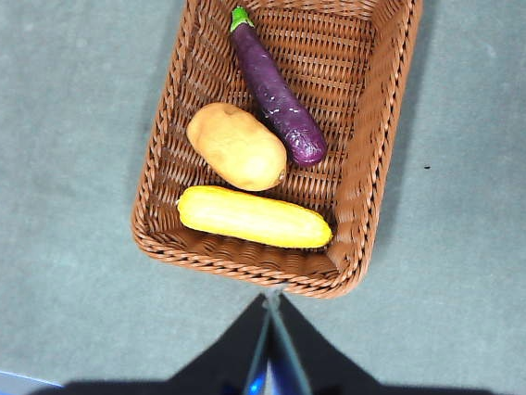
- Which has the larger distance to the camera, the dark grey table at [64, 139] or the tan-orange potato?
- the dark grey table
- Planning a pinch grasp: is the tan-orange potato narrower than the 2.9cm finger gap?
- no
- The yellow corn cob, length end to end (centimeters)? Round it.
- about 13cm
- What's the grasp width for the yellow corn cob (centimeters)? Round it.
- about 4cm
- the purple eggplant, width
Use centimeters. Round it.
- about 3cm
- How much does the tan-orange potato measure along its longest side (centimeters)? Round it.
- about 9cm
